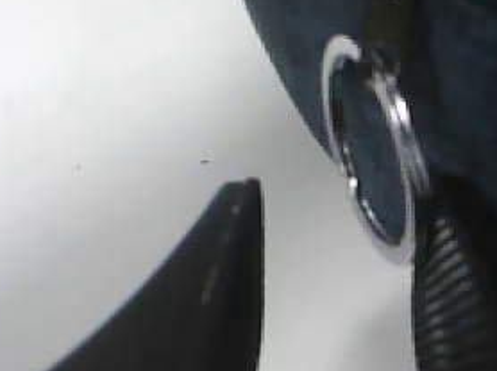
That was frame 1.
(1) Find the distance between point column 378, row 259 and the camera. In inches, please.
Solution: Around 7.5 inches
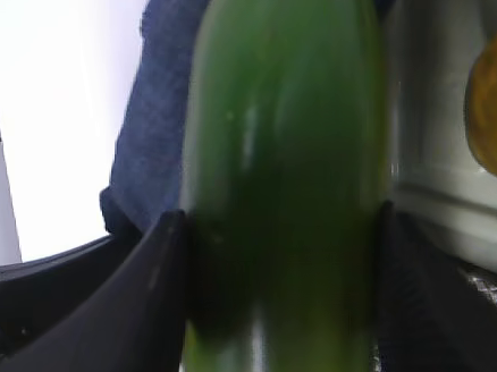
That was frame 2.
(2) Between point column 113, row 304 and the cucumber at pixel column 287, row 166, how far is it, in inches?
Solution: Around 1.4 inches
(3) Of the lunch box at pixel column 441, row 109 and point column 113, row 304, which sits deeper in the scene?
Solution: The lunch box at pixel column 441, row 109
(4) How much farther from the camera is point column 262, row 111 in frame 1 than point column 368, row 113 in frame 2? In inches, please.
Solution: 4.6 inches
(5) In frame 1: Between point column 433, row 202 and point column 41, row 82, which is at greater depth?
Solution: Point column 41, row 82
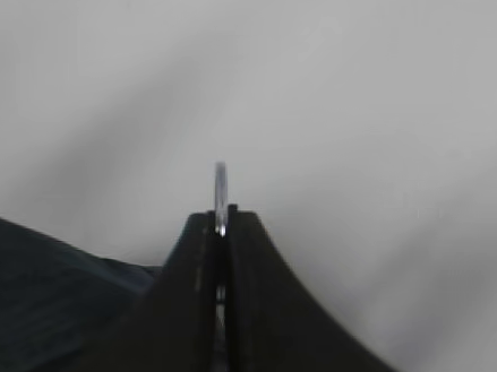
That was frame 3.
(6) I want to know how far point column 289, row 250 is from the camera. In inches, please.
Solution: Around 11.8 inches
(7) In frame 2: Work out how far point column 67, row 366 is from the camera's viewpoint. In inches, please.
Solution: Around 2.8 inches
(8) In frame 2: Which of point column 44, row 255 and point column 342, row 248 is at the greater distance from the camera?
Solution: Point column 44, row 255
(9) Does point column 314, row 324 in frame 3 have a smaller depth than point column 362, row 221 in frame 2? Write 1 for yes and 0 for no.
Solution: 1
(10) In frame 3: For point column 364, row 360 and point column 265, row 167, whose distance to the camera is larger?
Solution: Point column 265, row 167
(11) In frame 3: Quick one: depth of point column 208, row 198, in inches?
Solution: Around 12.6 inches
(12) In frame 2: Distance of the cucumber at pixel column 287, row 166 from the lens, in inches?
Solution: Around 3.8 inches
